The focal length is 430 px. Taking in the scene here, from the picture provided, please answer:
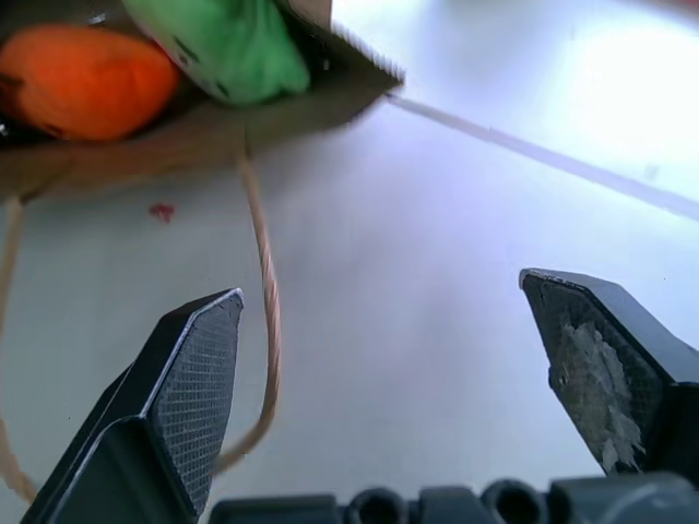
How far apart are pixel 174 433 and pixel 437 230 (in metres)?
0.153

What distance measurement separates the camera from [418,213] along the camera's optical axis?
0.662 feet

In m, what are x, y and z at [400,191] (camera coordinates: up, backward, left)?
(0.034, -0.209, -0.027)

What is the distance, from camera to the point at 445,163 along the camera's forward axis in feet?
0.715

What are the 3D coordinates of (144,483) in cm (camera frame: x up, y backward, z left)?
(-3.2, -6.2, 2.9)

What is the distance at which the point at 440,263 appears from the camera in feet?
0.615

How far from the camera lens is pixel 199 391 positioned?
0.076 metres

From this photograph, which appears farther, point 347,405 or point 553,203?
point 553,203

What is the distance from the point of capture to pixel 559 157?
0.707 ft

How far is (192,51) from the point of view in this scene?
0.577 feet

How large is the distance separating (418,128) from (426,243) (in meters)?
0.074

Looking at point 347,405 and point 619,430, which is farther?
point 347,405

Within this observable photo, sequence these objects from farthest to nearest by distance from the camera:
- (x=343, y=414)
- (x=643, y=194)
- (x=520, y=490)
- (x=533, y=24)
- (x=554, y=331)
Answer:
1. (x=533, y=24)
2. (x=643, y=194)
3. (x=343, y=414)
4. (x=554, y=331)
5. (x=520, y=490)

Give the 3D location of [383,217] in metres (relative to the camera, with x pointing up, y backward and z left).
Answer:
(0.021, -0.200, -0.018)

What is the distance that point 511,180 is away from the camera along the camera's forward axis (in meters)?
0.211

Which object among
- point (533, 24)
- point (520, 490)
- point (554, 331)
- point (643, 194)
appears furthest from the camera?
point (533, 24)

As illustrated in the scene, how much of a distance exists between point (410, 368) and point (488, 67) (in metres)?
0.192

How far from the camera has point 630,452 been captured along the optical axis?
0.065m

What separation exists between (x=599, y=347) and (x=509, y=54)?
24.4 cm

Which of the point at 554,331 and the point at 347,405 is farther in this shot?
the point at 347,405

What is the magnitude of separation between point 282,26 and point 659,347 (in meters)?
0.180

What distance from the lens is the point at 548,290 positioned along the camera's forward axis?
0.299 ft

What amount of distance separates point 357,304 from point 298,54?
0.113 m
